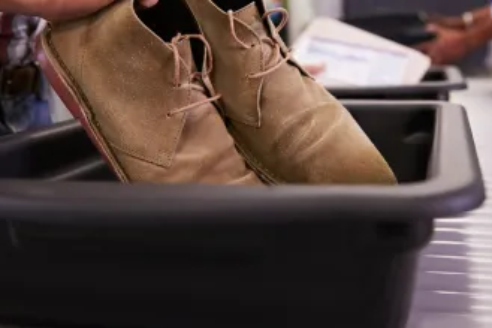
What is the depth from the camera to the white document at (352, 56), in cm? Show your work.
Edge pixels: (298, 37), (418, 82)
Real size across the view ≈ 23.1 cm
Apparent size = √((418 - 298)² + (82 - 37)²) = 128 px
Focal length ≈ 670 px
Distance = focal length · real size / apparent size = 670 · 23.1 / 128 = 120.9 cm
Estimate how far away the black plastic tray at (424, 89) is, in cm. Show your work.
Edge pixels: (327, 87), (467, 86)
Real size across the view ≈ 21.6 cm
Apparent size = √((467 - 327)² + (87 - 86)²) = 140 px
Distance = focal length · real size / apparent size = 670 · 21.6 / 140 = 103.4 cm
